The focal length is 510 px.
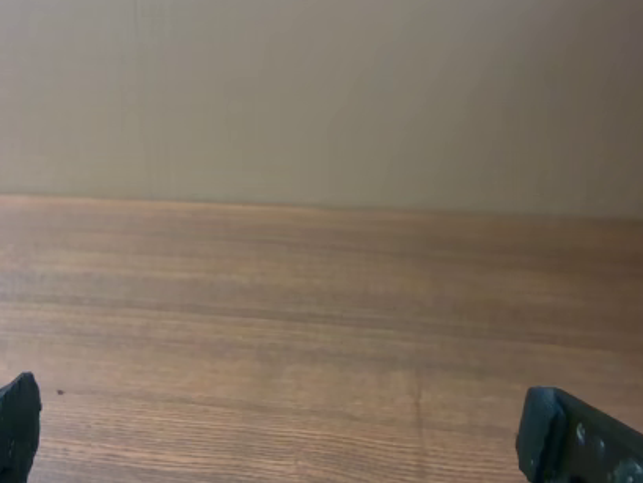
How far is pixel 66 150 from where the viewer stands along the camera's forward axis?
610 mm

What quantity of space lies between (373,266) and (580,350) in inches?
7.44

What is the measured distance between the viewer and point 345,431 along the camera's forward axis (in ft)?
1.073

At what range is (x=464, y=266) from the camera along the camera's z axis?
0.515 metres

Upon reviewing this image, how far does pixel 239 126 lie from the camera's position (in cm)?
59.2

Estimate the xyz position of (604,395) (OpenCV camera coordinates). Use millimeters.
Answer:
(195, 106, 368)

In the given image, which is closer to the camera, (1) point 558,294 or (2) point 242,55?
(1) point 558,294

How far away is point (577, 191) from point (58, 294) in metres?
0.577

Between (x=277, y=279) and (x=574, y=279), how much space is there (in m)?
0.283

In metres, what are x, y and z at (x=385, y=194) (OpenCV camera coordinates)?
(0.078, -0.058, 0.629)

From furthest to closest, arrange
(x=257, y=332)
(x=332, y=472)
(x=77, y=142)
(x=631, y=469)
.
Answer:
1. (x=77, y=142)
2. (x=257, y=332)
3. (x=332, y=472)
4. (x=631, y=469)

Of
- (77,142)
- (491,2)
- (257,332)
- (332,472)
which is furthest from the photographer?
(77,142)

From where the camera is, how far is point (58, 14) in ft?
1.761

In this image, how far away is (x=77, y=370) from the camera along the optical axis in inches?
14.25

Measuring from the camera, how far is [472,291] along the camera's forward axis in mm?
475

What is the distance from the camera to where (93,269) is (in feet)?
1.580

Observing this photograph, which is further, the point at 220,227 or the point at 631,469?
the point at 220,227

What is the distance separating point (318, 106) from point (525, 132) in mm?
237

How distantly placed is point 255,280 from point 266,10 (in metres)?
0.289

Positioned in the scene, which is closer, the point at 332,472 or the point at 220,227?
the point at 332,472

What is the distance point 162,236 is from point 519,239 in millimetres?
391

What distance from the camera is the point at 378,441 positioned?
32.3 cm

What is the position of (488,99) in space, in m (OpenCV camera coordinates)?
(0.184, -0.157, 0.572)
